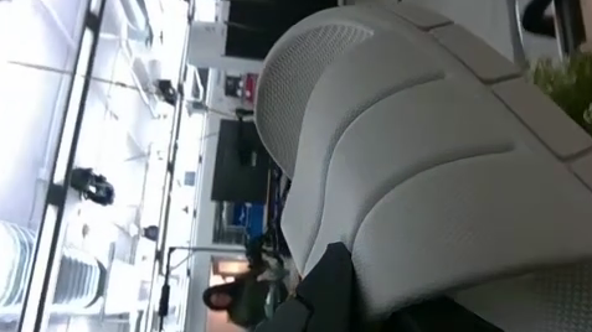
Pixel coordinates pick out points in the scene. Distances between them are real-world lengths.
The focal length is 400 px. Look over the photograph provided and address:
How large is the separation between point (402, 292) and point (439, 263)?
0.010m

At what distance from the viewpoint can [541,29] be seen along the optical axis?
21.07 inches

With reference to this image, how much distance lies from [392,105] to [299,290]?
5.3 cm

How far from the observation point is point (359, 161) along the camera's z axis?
0.101 meters

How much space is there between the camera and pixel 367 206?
0.094 metres

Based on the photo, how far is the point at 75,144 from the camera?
2604 millimetres

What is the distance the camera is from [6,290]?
2.434m

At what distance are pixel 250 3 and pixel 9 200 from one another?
12.065ft

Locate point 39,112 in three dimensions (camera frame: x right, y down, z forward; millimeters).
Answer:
(-2130, -444, 3469)

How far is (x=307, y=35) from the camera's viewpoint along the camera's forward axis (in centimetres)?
13.3

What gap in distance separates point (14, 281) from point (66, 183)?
2.259 feet

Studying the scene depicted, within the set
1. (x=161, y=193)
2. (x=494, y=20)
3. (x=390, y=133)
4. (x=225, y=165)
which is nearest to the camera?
(x=390, y=133)

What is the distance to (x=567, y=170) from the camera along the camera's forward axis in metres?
0.083

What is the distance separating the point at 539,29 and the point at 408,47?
0.545m

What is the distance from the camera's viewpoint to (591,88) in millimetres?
277

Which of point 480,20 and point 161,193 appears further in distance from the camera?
point 161,193

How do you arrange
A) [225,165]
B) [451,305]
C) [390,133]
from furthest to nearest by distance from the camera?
[225,165], [390,133], [451,305]

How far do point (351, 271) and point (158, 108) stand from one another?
198.59 inches

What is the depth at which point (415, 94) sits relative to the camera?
10.0 centimetres

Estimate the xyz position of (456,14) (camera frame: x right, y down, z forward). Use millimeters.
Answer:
(1060, -1004, 2652)

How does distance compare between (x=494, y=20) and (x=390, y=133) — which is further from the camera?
(x=494, y=20)

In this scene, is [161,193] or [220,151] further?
[161,193]

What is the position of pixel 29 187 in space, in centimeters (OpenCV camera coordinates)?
(-217.1, 18.1, 336.7)
